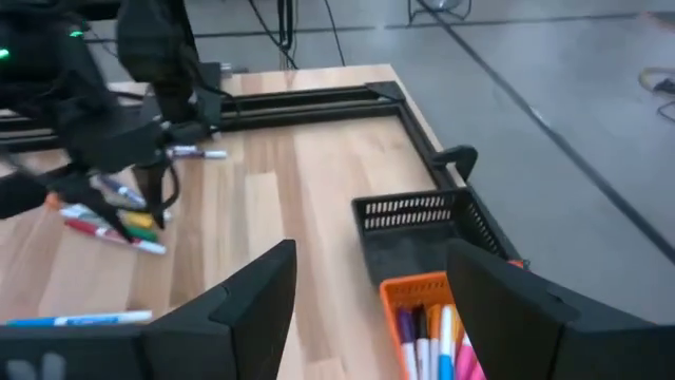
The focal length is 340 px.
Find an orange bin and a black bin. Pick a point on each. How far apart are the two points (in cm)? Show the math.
Orange bin: pixel (408, 291), depth ≈ 34.9 cm
Black bin: pixel (408, 222), depth ≈ 44.1 cm
Difference in the image plane ≈ 6.5 cm
Depth difference = 44.1 - 34.9 = 9.2 cm
Straight-line distance = sqrt(difference in the image plane^2 + depth difference^2) = sqrt(6.5^2 + 9.2^2) = 11.3 cm
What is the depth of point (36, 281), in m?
0.374
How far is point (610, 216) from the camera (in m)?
1.556
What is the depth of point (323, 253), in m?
0.416
